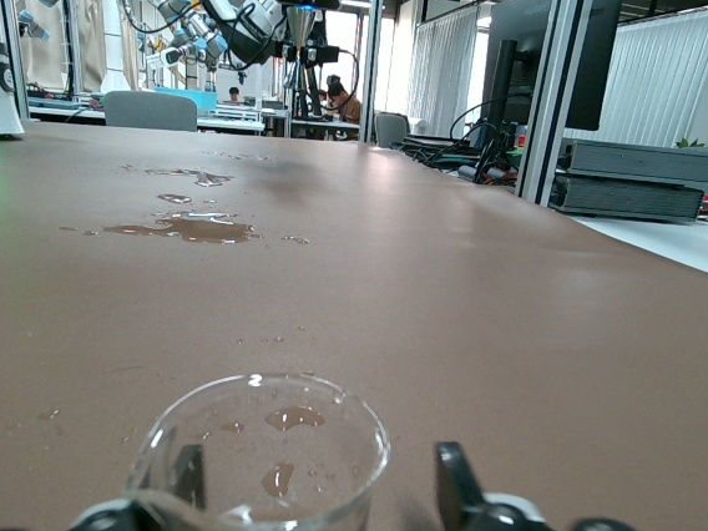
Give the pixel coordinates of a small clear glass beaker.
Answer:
(262,489)

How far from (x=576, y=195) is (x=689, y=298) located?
17.17 inches

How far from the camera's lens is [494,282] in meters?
0.41

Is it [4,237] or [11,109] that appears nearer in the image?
[4,237]

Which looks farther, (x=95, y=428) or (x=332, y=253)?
(x=332, y=253)

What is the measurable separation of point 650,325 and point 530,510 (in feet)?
0.80

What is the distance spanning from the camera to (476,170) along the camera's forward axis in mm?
1066

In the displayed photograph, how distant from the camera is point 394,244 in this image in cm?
49.6

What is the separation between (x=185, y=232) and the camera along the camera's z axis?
46.8 centimetres

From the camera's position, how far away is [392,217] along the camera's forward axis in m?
0.62

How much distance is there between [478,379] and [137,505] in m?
0.18

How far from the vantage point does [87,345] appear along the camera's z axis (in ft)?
0.82

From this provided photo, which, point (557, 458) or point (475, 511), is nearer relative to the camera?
point (475, 511)

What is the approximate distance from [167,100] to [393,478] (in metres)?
2.58

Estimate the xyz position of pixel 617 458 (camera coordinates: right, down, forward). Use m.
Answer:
(0.113, 0.083, 0.204)

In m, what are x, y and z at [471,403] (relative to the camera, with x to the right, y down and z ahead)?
(0.057, 0.067, 0.234)

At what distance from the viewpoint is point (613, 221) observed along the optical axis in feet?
2.65

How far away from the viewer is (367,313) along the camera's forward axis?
0.33m
